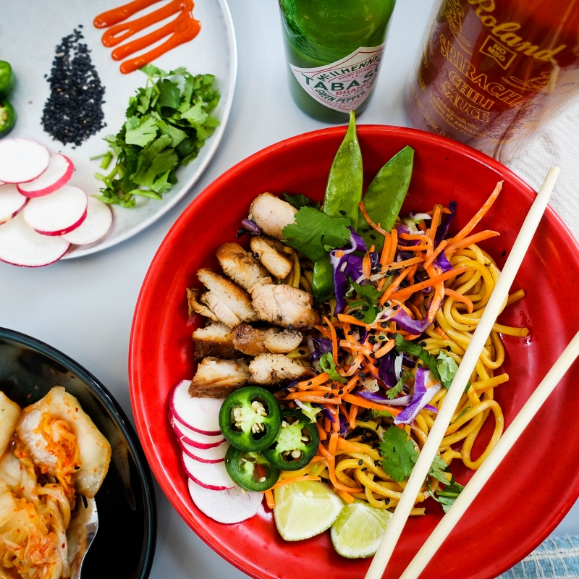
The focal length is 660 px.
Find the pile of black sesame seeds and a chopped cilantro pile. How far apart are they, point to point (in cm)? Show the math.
Pile of black sesame seeds: at (74, 94), depth ≈ 37.1 cm
Chopped cilantro pile: at (159, 135), depth ≈ 34.1 cm
Difference across the image ≈ 6.1 cm
Depth difference = 37.1 - 34.1 = 3.0 cm
Total distance = √(difference across the image² + depth difference²) = √(6.1² + 3.0²) = 6.8 cm
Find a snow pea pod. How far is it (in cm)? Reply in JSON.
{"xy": [341, 200], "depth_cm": 30.6}
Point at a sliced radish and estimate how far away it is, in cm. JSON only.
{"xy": [226, 503], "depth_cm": 30.1}
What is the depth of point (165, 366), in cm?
31.0
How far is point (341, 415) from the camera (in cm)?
30.6
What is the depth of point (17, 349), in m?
0.33
